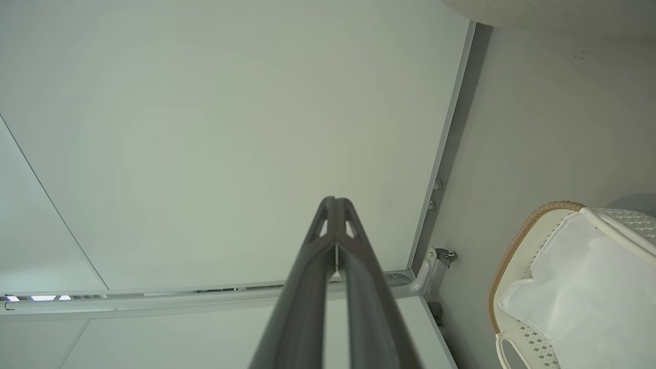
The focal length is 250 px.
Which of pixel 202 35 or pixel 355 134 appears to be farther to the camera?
pixel 355 134

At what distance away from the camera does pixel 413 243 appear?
101.9 cm

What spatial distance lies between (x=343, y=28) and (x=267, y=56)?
19.4 centimetres

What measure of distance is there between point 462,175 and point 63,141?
1182 mm

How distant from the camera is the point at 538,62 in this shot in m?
0.528

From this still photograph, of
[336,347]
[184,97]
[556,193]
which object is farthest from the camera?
[336,347]

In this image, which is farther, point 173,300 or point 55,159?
point 173,300

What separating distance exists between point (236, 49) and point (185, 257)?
29.08 inches

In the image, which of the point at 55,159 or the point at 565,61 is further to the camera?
the point at 55,159

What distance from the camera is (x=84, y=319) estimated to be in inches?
33.08

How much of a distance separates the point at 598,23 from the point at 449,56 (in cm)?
40.8

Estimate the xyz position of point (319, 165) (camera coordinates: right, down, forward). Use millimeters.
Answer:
(-33, -116, 787)

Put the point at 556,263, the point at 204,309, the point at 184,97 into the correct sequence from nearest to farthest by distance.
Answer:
1. the point at 556,263
2. the point at 184,97
3. the point at 204,309

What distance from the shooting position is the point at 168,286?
3.329 feet

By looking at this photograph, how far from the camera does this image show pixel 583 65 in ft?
1.428

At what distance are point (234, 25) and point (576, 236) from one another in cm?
79.3

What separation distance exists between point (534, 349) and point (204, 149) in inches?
35.05

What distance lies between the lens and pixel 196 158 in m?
0.724

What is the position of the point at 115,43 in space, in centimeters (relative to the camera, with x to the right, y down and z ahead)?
(-49.9, -36.9, 55.1)

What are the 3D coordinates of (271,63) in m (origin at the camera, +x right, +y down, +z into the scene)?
(-0.147, -0.348, 0.622)

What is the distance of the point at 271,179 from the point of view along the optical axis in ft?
2.598

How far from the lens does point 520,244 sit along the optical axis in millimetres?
419

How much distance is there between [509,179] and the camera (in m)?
0.628
